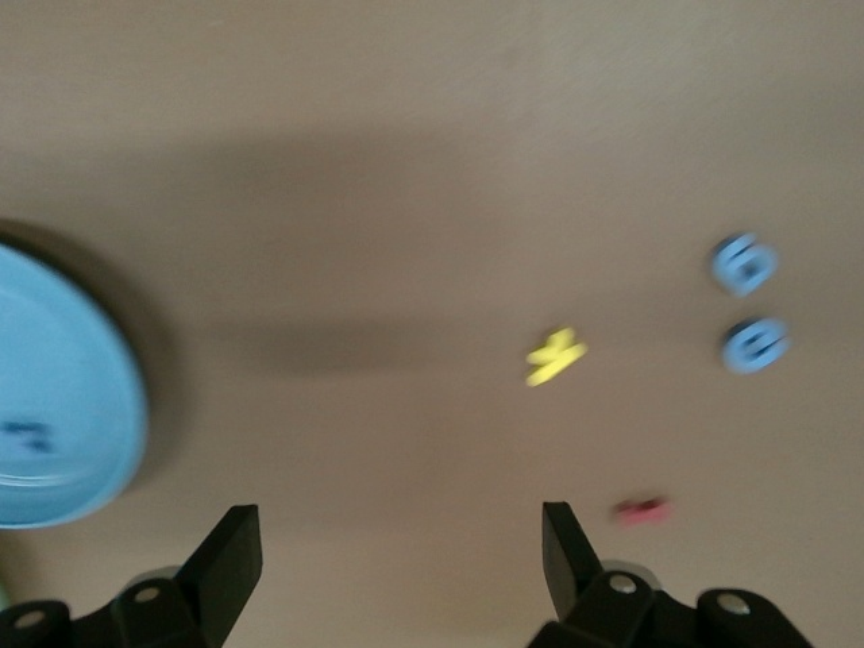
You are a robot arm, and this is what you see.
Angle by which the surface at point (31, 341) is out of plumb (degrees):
89
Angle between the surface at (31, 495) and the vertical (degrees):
57
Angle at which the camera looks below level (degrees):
68
